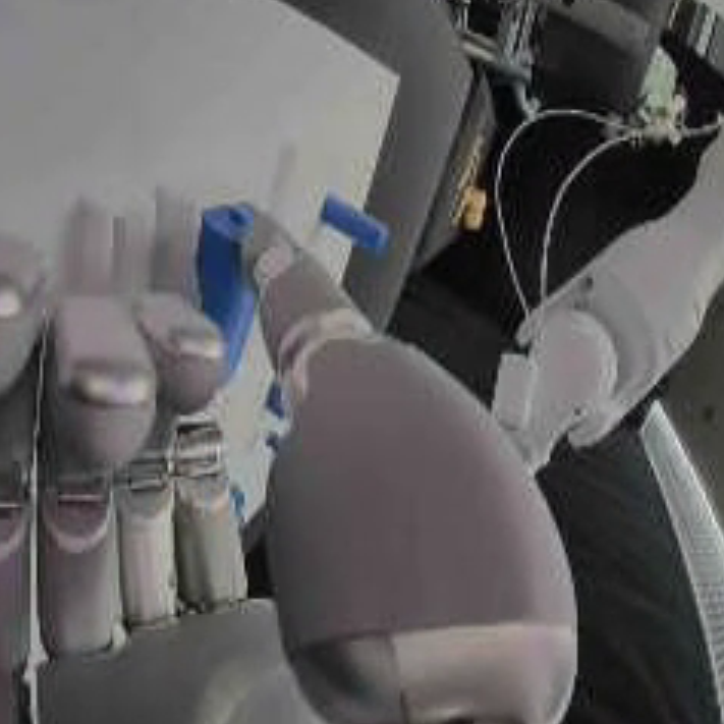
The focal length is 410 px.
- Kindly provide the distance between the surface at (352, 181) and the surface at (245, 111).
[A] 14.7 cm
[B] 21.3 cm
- A
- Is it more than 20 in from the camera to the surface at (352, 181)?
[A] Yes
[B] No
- B
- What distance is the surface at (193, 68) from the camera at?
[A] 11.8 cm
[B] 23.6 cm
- A
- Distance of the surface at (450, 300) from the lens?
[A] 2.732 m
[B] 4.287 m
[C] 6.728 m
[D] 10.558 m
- A
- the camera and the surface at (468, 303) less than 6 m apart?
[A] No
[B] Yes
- B
